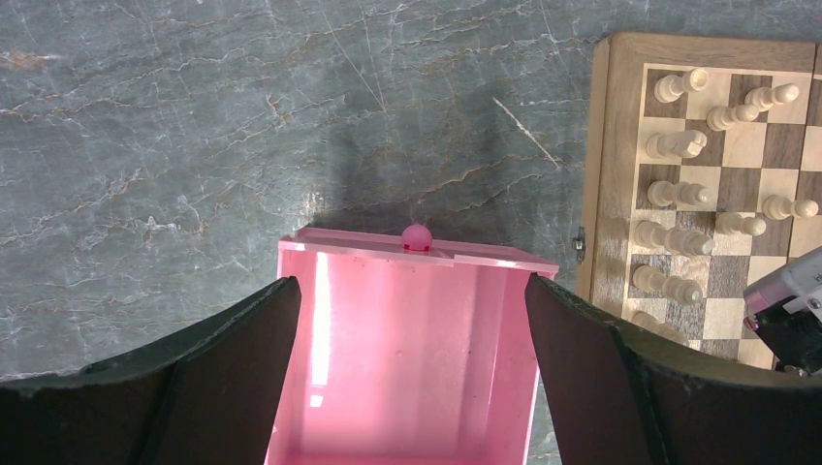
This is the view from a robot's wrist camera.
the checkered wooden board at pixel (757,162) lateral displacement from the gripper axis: right by 9 in
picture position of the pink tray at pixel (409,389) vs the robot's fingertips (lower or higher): lower
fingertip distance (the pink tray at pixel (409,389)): 7 in
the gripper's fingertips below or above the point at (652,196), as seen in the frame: below
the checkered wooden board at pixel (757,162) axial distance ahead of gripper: 5 in
